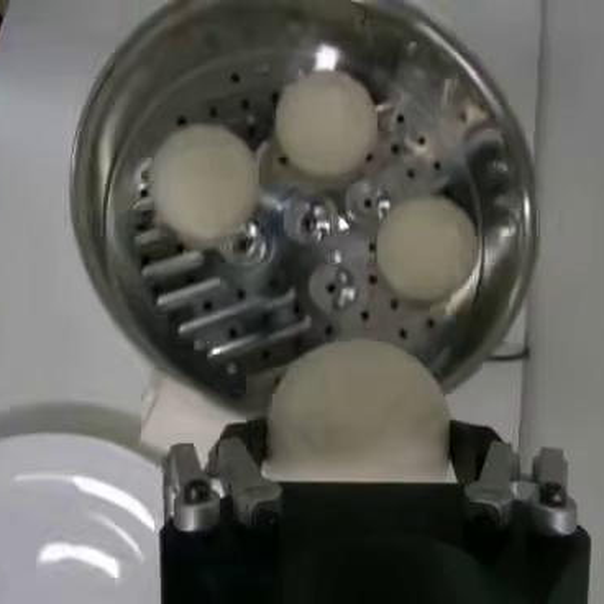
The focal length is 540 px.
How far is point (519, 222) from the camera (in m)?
0.353
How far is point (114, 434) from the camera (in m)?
0.482
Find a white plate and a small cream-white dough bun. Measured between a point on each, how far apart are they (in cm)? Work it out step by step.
White plate: pixel (23, 526), depth ≈ 44.6 cm
Small cream-white dough bun: pixel (327, 107), depth ≈ 37.8 cm
Difference across the image ≈ 41.2 cm
Depth difference = 44.6 - 37.8 = 6.8 cm
Total distance = sqrt(difference across the image^2 + depth difference^2) = sqrt(41.2^2 + 6.8^2) = 41.8 cm
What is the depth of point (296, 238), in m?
0.402
